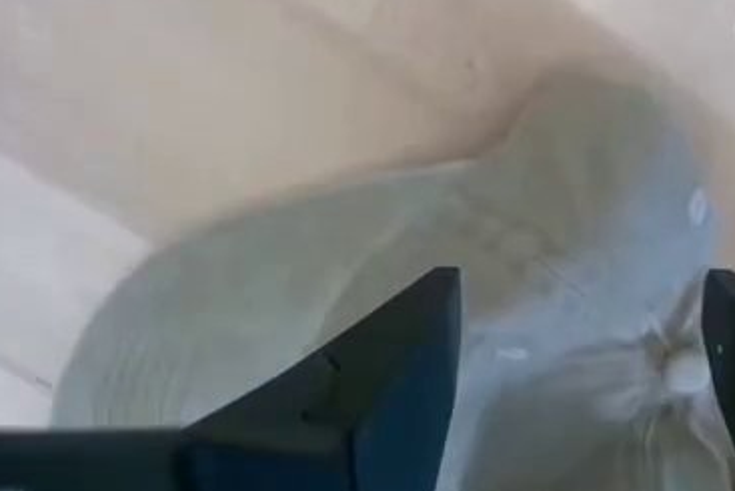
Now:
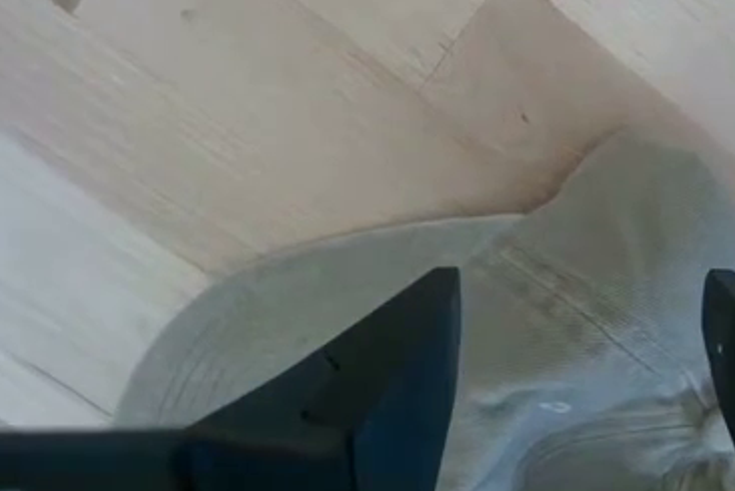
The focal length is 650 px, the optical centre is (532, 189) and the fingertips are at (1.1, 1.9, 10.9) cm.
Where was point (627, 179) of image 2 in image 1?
[580, 122]
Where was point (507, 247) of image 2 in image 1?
[456, 195]
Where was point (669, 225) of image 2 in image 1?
[621, 166]
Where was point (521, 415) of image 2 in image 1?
[477, 363]
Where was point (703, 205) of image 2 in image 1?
[656, 145]
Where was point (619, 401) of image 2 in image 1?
[579, 346]
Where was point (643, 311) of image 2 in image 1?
[593, 249]
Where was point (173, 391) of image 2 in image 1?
[117, 363]
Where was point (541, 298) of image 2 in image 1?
[488, 241]
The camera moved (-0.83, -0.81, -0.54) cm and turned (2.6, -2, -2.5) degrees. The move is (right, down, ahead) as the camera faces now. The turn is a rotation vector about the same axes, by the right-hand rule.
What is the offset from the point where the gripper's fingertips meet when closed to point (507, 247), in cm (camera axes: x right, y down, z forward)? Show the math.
Match in image 1: (456, 195)
Lens distortion: small
Corrected for the turn = (456, 195) rotated by (-2.6, 2, 2.5) degrees = (478, 222)
Shift in x = 478 - 507 = -29 px
Pixels from centre = 478 - 532 = -54 px
Depth = (focal length * move right - pixels from centre * move ahead) / shift = (650 * (-0.83) - (-54) * (-0.54)) / (-29) = (-539.5 - 29.16) / (-29) = -568.66 / (-29) = 19.6 cm
Right of the camera = (x - centre x) * depth / focal length = (507 - 532) * 19.6 / 650 = -0.8 cm
Down from the camera = (y - centre y) * depth / focal length = (247 - 189) * 19.6 / 650 = 1.7 cm
From the fingertips = (right, down, depth) - fingertips = (-0.8, 1.7, 19.6) - (1.1, 1.9, 10.9) = (-1.9, -0.2, 8.7) cm
Would closing now pinch that exact spot? no
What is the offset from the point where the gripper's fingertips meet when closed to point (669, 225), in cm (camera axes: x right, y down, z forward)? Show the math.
Match in image 1: (621, 166)
Lens distortion: small
Corrected for the turn = (621, 166) rotated by (-2.6, 2, 2.5) degrees = (644, 200)
Shift in x = 644 - 669 = -25 px
Pixels from centre = 644 - 532 = 112 px
Depth = (focal length * move right - pixels from centre * move ahead) / shift = (650 * (-0.83) - 112 * (-0.54)) / (-25) = (-539.5 - (-60.48)) / (-25) = -479.02 / (-25) = 19.2 cm
Right of the camera = (x - centre x) * depth / focal length = (669 - 532) * 19.2 / 650 = 4.0 cm
Down from the camera = (y - centre y) * depth / focal length = (225 - 189) * 19.2 / 650 = 1.1 cm
From the fingertips = (right, down, depth) - fingertips = (4.0, 1.1, 19.2) - (1.1, 1.9, 10.9) = (2.9, -0.8, 8.3) cm
Would closing now pinch that exact spot? no
